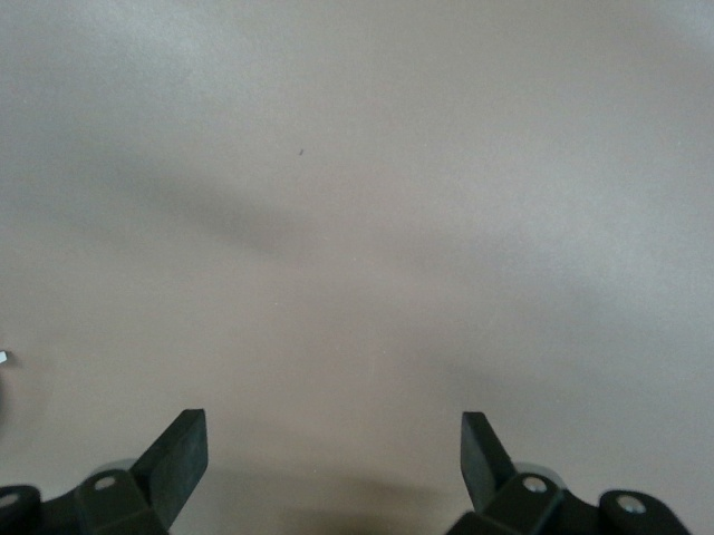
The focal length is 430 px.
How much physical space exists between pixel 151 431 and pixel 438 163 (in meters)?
0.341

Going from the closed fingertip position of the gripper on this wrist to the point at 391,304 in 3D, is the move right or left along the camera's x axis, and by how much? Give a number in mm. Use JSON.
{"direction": "right", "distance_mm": 35}

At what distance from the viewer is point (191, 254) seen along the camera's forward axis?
0.344 metres

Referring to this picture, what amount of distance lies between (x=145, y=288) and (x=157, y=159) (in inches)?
4.09

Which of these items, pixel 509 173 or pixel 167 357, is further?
pixel 167 357

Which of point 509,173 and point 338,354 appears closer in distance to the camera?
point 509,173

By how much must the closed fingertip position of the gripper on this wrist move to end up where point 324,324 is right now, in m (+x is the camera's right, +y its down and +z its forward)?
(-0.020, -0.018, 0.196)

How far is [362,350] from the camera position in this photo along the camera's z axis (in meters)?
0.367

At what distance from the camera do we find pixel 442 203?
0.334 m

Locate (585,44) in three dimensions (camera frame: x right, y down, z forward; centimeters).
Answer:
(15.9, -16.2, 30.4)

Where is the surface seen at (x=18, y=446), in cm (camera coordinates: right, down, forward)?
(-31.0, 15.8, 38.8)

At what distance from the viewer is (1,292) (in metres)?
0.351

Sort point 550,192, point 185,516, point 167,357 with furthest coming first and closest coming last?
1. point 185,516
2. point 167,357
3. point 550,192

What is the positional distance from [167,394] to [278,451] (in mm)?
111

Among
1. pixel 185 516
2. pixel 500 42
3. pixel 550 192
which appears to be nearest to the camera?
pixel 500 42

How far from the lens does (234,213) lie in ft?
1.100

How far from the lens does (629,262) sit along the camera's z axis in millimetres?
348

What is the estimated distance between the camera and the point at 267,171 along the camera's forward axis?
1.072 ft

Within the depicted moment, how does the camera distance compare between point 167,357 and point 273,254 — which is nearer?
point 273,254

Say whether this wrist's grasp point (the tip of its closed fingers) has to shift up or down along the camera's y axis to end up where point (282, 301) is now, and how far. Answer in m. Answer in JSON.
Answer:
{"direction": "up", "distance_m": 0.038}

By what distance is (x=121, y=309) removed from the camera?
355 millimetres

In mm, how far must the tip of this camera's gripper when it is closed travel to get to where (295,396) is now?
224

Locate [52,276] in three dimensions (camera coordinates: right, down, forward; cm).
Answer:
(-24.9, 0.4, 34.8)

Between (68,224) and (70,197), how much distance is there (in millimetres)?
22

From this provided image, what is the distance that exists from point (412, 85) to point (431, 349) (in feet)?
0.689

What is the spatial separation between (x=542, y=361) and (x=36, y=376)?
1.437 ft

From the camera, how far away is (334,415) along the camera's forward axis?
0.384 metres
